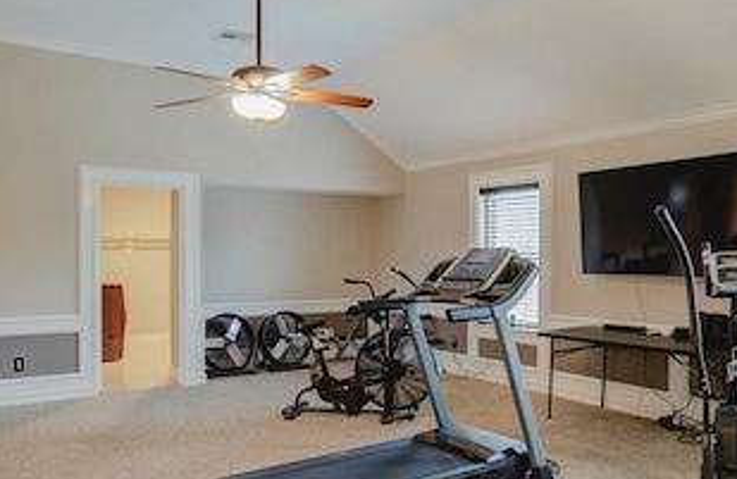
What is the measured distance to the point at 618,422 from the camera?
532cm

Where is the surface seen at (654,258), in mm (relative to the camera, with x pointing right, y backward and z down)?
(2291, -5384, 158)

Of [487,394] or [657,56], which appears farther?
[487,394]

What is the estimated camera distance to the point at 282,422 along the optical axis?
5.38m

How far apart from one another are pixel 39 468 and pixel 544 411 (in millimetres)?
3894

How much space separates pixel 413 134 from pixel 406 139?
0.62 ft

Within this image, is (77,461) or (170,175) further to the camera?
(170,175)

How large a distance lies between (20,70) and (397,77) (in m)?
3.38

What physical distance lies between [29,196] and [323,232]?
3.52m

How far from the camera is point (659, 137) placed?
18.1 ft

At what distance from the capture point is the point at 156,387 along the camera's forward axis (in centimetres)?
671

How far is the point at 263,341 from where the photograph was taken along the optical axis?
7552 mm

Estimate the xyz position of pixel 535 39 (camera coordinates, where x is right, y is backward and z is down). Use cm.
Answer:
(129, -523, -154)

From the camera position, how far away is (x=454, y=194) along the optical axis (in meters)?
7.68

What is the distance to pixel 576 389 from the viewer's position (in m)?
6.17

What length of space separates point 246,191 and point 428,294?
4.29 m

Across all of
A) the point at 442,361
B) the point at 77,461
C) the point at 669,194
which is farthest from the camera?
the point at 442,361

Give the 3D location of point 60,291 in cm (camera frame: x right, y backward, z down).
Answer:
(-277, -615, 48)

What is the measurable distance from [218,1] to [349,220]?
4165 mm

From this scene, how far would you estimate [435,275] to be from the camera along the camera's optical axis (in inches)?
178

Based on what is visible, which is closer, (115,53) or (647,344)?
(647,344)

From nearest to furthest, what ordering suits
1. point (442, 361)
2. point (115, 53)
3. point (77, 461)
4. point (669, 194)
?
point (77, 461)
point (669, 194)
point (115, 53)
point (442, 361)

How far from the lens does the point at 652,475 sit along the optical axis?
410 cm
